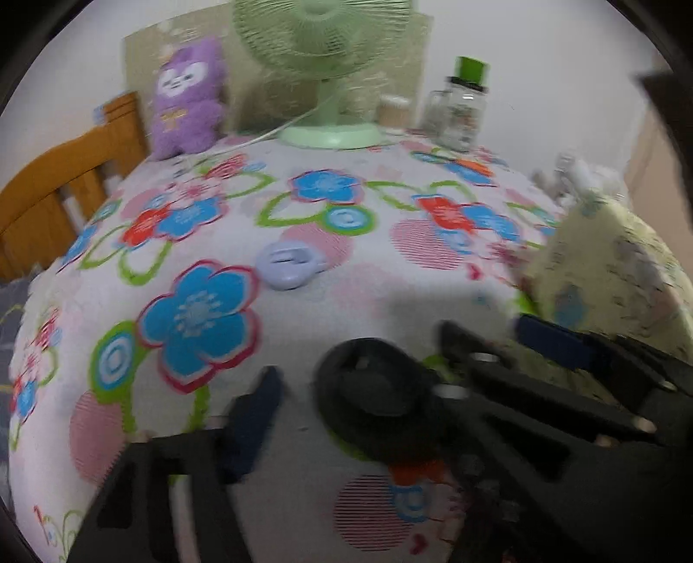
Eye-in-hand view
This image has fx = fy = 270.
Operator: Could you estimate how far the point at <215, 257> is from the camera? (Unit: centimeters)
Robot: 17 centimeters
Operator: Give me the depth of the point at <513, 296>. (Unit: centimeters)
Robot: 17 centimeters
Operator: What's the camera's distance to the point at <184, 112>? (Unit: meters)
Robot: 0.27 meters
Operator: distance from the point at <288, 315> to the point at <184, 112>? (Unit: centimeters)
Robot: 39 centimeters
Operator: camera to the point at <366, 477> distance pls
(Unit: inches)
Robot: 4 inches
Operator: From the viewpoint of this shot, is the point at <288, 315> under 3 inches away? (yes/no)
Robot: no
